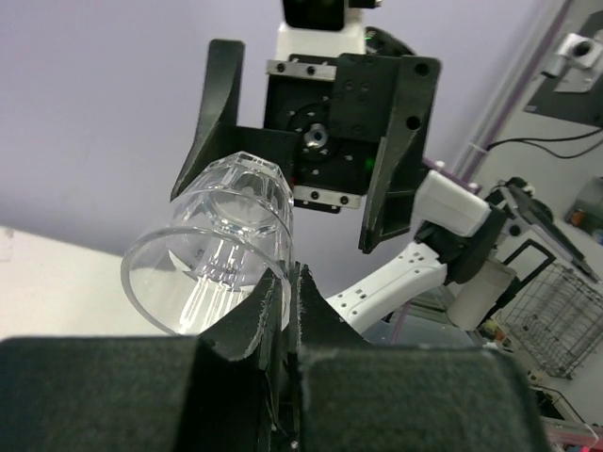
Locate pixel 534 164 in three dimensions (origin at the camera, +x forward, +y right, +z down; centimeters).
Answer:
(175.1, 109.4, -31.1)

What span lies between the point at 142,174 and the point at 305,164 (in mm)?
543

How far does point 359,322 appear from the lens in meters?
0.51

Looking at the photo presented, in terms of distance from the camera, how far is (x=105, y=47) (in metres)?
0.59

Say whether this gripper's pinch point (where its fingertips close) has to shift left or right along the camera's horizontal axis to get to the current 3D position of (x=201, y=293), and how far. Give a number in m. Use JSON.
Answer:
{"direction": "left", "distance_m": 0.036}

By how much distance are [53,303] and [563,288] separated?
230.8cm

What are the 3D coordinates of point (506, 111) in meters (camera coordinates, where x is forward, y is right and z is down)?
(0.649, 0.355, -0.210)

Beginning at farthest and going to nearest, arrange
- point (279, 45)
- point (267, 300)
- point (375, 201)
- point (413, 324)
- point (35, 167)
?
point (413, 324)
point (35, 167)
point (279, 45)
point (375, 201)
point (267, 300)

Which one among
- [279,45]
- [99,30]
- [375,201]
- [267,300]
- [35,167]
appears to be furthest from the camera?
[35,167]

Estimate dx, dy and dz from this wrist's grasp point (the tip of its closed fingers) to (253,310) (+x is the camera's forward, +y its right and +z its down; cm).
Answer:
(-4.6, -0.7, -0.2)

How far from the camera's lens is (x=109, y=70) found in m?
0.61

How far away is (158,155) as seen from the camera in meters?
0.68

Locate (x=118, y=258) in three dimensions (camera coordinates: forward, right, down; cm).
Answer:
(69.3, -35.9, 5.6)

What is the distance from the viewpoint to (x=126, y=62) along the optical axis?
0.61 m

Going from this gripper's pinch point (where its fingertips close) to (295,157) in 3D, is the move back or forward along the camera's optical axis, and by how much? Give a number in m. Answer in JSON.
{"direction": "forward", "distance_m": 0.090}

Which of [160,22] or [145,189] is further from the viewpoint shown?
[145,189]

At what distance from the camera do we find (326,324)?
3.66 inches

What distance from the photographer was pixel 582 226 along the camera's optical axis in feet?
6.42

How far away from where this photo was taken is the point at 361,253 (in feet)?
2.67

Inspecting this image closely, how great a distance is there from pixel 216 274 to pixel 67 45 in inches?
25.16

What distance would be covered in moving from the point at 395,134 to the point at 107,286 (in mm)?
591

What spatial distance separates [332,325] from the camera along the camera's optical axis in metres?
0.09

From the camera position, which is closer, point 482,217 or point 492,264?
point 482,217

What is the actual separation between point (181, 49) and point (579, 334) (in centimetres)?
228.3

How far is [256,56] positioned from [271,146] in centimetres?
44.2

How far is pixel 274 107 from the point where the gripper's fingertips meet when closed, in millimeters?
144

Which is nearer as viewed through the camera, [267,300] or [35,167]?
[267,300]
